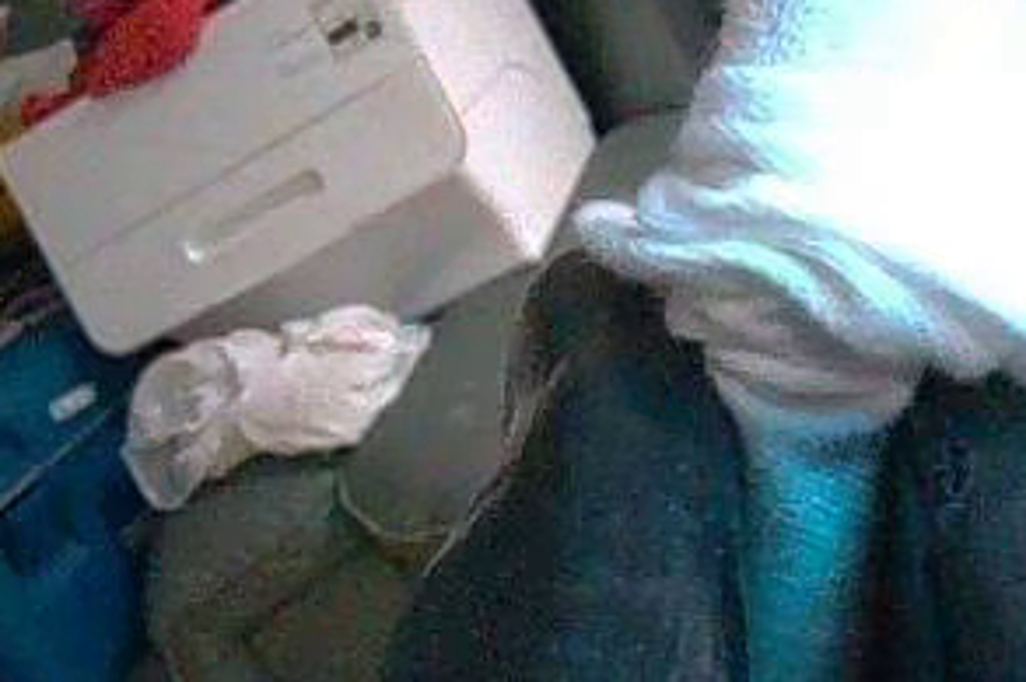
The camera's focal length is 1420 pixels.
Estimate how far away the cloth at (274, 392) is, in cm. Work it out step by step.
True size ~ 24.5 cm
Edges: (128, 445), (428, 338)
Size in the image = sqrt((428 - 128)**2 + (445 - 338)**2) = 319 px
Distance from the camera = focal length * true size / size in the image = 1420 * 24.5 / 319 = 109.1 cm
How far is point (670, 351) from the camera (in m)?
0.07
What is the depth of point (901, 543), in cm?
7.0
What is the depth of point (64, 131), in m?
1.10
